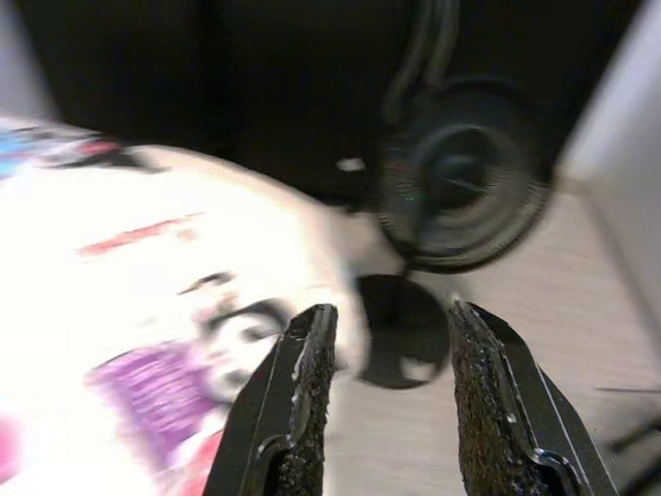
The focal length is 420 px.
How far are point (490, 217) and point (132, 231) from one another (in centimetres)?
58.2

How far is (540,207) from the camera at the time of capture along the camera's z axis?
0.755 metres

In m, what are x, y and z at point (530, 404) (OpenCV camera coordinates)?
(0.034, 0.027, 0.074)

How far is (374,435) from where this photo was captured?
33.71 inches

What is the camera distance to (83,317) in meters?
0.397

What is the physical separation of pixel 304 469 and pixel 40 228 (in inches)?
20.57

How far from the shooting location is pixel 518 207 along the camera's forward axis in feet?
2.476

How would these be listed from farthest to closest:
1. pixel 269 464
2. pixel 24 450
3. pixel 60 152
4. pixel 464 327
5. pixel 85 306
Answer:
pixel 60 152 → pixel 85 306 → pixel 24 450 → pixel 464 327 → pixel 269 464

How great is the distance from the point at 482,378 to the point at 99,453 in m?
0.331

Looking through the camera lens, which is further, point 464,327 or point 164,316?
point 164,316

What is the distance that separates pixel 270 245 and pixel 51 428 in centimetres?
27.6

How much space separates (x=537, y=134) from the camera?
27.72 inches

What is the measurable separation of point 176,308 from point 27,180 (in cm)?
29.6

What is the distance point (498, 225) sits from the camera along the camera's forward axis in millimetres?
769

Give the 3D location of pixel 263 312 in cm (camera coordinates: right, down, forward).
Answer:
(-7.3, 6.5, 43.8)

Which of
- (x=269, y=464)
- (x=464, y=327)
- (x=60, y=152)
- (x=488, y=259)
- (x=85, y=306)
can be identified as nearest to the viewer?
(x=269, y=464)

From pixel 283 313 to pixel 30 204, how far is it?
338mm

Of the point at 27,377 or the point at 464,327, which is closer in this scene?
the point at 464,327

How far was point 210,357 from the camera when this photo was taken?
38.9cm

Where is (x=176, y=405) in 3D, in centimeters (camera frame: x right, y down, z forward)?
(-13.1, 12.9, 35.0)

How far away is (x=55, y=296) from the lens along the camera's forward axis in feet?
1.346

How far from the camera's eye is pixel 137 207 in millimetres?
525

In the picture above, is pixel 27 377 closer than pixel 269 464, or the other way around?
pixel 269 464
